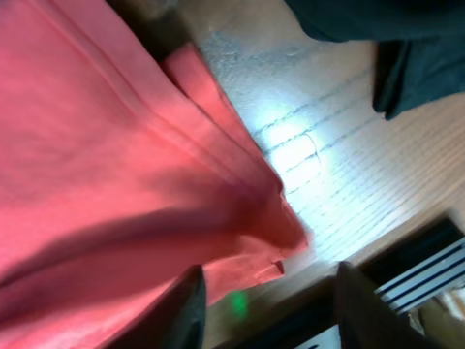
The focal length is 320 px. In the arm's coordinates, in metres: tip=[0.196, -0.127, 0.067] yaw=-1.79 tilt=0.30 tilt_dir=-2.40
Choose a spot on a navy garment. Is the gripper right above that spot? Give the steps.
Navy garment: at (461, 45)
Going straight down, the gripper lands at: (231, 158)
Offset right in the picture ≈ 0.112 m
Offset up in the picture ≈ 0.050 m
Picture right, in the arm's axes = (cos(yaw), sin(yaw)) = (cos(-1.79), sin(-1.79)) = (-0.217, -0.976)
Picture up, in the arm's axes = (-sin(yaw), cos(yaw)) = (0.976, -0.217)
Move = offset right × picture right + offset up × picture up = 0.112 × (-0.217, -0.976) + 0.050 × (0.976, -0.217) = (0.024, -0.120) m
Target = tip + move = (0.196, -0.127) + (0.024, -0.120) = (0.220, -0.247) m
Length of the move = √(0.024² + (-0.120)²) = 0.122 m
Lined up (within 0.02 m)? 0.122 ≥ 0.02, so no
